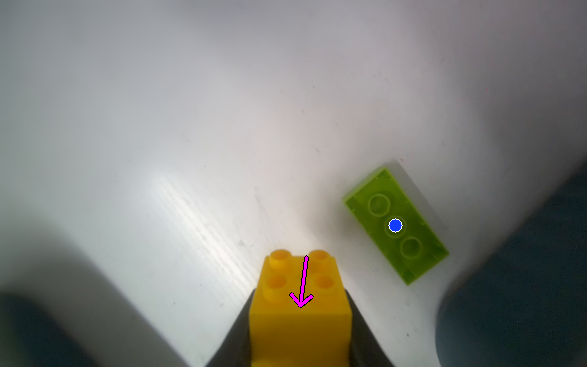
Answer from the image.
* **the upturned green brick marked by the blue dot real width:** 3 centimetres
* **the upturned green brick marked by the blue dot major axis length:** 7 centimetres
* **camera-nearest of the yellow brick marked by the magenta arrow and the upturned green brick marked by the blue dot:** the yellow brick
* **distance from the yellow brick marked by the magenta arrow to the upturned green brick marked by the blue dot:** 9 centimetres
